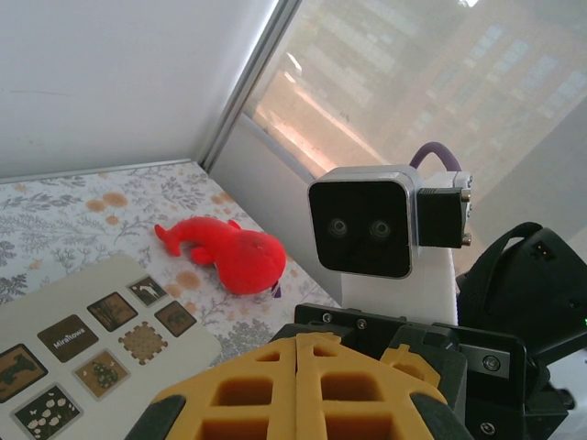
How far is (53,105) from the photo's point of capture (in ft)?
1.817

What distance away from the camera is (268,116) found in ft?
2.942

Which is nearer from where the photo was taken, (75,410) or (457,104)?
(75,410)

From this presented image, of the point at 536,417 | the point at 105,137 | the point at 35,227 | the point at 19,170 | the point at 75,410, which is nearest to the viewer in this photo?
the point at 536,417

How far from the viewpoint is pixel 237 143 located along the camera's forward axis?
3.105 feet

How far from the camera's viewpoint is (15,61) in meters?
0.472

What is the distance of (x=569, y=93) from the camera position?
24.32 inches

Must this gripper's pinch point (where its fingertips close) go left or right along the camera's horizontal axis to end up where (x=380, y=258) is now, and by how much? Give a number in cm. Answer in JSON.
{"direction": "right", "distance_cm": 3.4}

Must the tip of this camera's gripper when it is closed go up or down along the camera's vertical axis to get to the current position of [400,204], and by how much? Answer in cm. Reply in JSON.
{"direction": "up", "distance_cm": 4.0}

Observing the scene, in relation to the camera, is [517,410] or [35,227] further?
[35,227]

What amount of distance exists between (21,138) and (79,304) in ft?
1.116

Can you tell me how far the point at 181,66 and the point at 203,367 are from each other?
0.551 m

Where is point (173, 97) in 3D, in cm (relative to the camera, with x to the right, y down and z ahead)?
(-23.5, -24.9, 73.0)

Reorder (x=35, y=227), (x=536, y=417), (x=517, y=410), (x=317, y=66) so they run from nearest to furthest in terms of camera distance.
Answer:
(x=517, y=410), (x=536, y=417), (x=35, y=227), (x=317, y=66)

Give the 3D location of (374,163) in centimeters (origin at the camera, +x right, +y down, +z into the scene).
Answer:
(18.8, -12.5, 79.6)

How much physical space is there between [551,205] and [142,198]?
30.17 inches

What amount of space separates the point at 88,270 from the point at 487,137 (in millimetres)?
704

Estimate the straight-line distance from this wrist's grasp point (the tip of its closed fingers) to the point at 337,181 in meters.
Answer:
0.070

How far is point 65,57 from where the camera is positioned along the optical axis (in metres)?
0.516

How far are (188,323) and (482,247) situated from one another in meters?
0.604

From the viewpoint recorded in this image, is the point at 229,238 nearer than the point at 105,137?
Yes

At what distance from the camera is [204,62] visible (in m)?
0.725

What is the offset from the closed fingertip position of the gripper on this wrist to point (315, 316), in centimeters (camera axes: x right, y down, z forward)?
(0.9, 0.8, 6.7)

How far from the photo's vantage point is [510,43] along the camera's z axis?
636 mm

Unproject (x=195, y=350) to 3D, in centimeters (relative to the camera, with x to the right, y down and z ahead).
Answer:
(-10.7, 14.9, 41.0)

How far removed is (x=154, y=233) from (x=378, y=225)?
1.837ft

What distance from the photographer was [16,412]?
0.937ft
